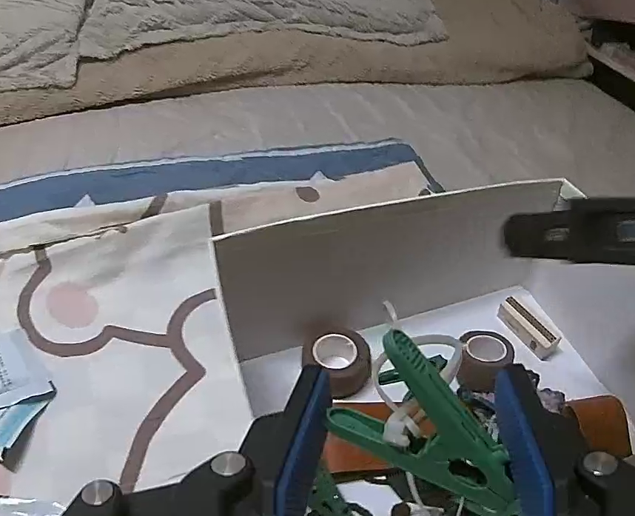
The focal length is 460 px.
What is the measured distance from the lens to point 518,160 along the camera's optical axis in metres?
0.619

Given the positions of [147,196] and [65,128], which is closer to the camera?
[147,196]

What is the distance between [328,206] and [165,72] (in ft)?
1.363

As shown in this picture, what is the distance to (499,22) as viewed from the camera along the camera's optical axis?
0.893 meters

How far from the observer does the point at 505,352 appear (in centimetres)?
29.2

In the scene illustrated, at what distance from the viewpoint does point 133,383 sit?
29.5 centimetres

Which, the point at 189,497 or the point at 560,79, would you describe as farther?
the point at 560,79

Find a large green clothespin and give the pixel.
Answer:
[451,440]

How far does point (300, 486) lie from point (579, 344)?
1.059 feet

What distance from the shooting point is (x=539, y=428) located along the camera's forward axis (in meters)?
0.080

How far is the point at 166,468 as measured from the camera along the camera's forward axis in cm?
25.1

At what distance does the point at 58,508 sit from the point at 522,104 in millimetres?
921

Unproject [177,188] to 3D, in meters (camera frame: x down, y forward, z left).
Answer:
(-0.071, 0.455, 0.148)

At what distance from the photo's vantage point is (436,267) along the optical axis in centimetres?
32.3

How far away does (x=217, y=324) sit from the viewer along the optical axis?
0.343 m

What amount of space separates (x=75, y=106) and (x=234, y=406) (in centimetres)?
55.6

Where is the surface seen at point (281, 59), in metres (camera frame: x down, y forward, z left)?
(-0.328, 0.711, 0.071)

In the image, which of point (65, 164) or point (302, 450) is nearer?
point (302, 450)
